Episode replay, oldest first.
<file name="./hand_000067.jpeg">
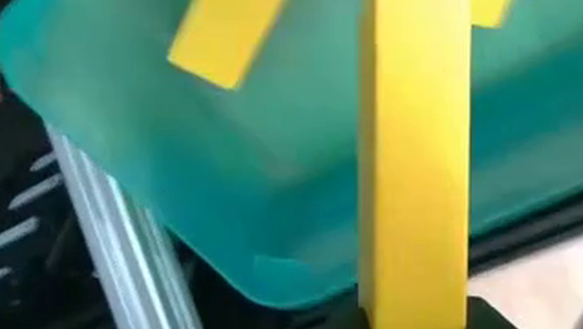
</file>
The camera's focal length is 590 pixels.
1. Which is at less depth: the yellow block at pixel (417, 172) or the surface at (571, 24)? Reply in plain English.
In this photo, of the yellow block at pixel (417, 172) and the surface at (571, 24), the one closer to the camera is the yellow block at pixel (417, 172).
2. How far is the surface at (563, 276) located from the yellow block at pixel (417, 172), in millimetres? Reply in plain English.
A straight line from the surface at (563, 276) to the yellow block at pixel (417, 172) would be 242 millimetres long.
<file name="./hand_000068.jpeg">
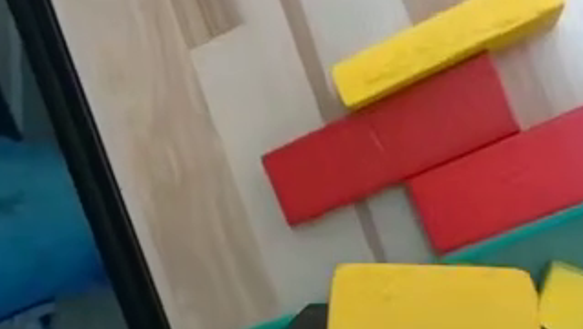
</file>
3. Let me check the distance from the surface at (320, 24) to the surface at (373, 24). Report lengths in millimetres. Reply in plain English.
A straight line from the surface at (320, 24) to the surface at (373, 24) would be 21 millimetres long.
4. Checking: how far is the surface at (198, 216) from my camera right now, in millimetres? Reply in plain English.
The depth at the surface at (198, 216) is 253 millimetres.
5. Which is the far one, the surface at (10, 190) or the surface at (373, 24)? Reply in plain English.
When the surface at (10, 190) and the surface at (373, 24) are compared by camera distance, the farther is the surface at (10, 190).
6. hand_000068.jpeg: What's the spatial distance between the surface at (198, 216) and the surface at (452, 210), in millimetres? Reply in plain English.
The distance from the surface at (198, 216) to the surface at (452, 210) is 108 millimetres.
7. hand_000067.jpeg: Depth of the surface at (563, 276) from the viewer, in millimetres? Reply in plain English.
Seen from the camera, the surface at (563, 276) lies at a depth of 289 millimetres.
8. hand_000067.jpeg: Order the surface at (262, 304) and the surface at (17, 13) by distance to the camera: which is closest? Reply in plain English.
Of the two, the surface at (262, 304) and the surface at (17, 13), the one nearest the camera is the surface at (17, 13).
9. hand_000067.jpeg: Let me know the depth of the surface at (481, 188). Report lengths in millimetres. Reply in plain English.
The depth of the surface at (481, 188) is 201 millimetres.
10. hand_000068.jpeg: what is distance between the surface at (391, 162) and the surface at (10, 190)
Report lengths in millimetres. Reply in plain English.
The estimated distance from the surface at (10, 190) to the surface at (391, 162) is 510 millimetres.
